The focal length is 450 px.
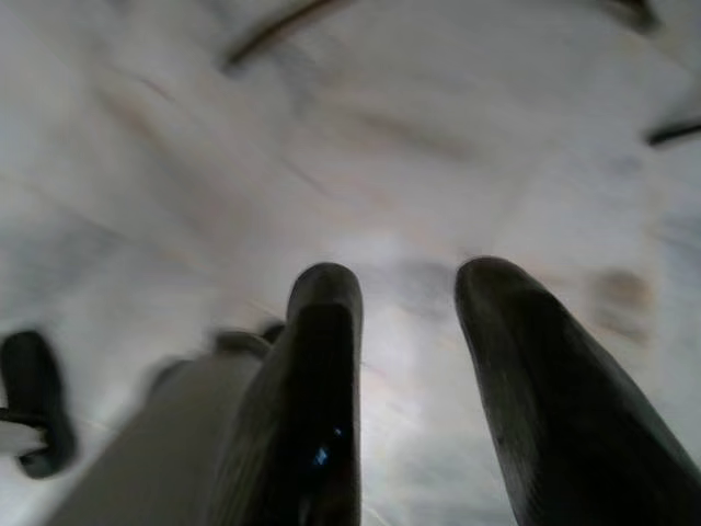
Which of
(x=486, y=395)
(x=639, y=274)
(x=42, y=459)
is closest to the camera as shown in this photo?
(x=486, y=395)

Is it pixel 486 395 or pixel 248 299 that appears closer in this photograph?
pixel 486 395

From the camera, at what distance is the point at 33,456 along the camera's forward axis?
57.3 centimetres

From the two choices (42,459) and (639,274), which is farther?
(639,274)

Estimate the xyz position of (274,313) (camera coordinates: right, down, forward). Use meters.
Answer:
(-0.105, 0.076, 0.607)

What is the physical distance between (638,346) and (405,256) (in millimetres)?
366

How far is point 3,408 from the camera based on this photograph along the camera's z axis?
0.564 meters

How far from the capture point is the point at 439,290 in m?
0.614

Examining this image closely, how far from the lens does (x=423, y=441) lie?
0.609 m

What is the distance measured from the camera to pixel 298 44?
0.611 m

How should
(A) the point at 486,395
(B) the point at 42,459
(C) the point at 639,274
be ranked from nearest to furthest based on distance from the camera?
(A) the point at 486,395 < (B) the point at 42,459 < (C) the point at 639,274

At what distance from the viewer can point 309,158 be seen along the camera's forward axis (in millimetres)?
613

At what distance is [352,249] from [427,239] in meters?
0.106

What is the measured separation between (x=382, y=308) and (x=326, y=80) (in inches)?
12.86

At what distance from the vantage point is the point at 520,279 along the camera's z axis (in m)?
0.082

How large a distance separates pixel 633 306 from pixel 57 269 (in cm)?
81.0

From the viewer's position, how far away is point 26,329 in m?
0.586

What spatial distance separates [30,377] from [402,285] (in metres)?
0.503

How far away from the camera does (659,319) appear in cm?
64.4

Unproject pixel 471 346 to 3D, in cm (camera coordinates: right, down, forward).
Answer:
(2.5, 1.8, 9.1)

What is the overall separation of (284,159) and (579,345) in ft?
1.902

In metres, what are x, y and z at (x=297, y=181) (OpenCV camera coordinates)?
(-0.074, -0.106, 0.612)
